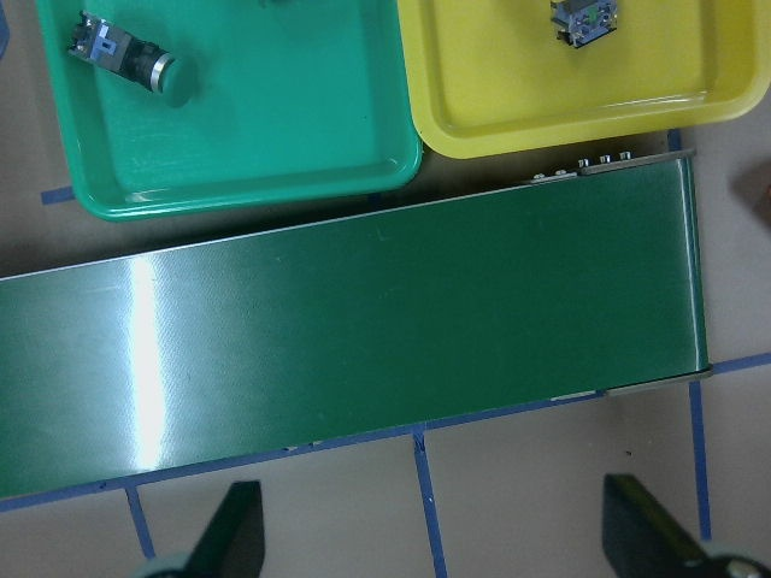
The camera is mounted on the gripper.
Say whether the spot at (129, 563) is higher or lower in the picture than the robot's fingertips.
lower

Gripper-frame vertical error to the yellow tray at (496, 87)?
18.0 centimetres up

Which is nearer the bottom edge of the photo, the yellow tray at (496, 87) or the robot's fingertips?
the robot's fingertips

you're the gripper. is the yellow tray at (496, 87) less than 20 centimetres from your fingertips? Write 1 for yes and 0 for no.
0

